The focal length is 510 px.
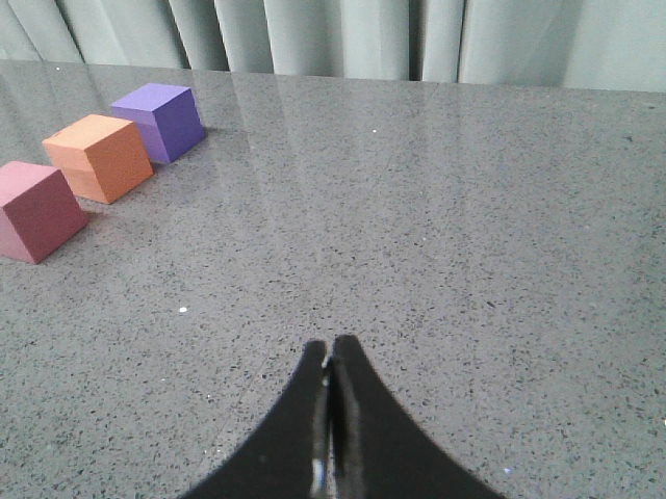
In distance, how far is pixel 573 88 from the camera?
1.872 ft

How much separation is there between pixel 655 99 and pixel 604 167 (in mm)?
152

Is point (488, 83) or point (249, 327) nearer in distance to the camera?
point (249, 327)

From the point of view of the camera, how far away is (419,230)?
40.7 centimetres

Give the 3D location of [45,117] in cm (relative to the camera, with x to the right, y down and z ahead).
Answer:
(-37.5, -15.8, 68.2)

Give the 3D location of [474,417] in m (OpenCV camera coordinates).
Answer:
(0.077, 0.096, 0.277)

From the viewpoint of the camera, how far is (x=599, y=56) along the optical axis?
22.07 inches

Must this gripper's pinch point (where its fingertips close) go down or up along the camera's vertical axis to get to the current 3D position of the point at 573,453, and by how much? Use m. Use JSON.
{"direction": "down", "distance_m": 0.075}

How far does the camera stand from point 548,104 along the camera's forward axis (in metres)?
0.549

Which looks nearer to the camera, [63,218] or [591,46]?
[63,218]

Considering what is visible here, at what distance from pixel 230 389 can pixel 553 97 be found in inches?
18.20

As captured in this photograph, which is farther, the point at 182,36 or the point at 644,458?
the point at 182,36

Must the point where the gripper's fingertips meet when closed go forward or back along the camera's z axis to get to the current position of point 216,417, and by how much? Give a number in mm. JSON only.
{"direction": "forward", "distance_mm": 178}

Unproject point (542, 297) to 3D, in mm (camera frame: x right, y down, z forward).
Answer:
(139, 39, 337)

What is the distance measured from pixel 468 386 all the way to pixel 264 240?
20.1cm

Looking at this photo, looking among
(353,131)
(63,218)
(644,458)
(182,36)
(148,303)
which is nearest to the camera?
(644,458)

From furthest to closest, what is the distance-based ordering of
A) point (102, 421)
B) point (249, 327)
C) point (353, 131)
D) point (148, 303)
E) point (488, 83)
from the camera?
point (488, 83), point (353, 131), point (148, 303), point (249, 327), point (102, 421)

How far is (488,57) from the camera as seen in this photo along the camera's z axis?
0.593 meters

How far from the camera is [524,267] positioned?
360 mm

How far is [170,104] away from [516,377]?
416mm

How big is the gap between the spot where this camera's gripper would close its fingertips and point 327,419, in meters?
0.033

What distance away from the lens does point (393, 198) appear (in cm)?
44.7

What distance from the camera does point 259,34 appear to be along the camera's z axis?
29.12 inches

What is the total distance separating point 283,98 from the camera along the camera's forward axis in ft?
2.121

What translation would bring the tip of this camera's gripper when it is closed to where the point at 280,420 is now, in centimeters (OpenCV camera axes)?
(-1.1, -0.4, -3.7)

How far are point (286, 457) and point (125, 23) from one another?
852mm

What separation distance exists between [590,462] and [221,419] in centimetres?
19.3
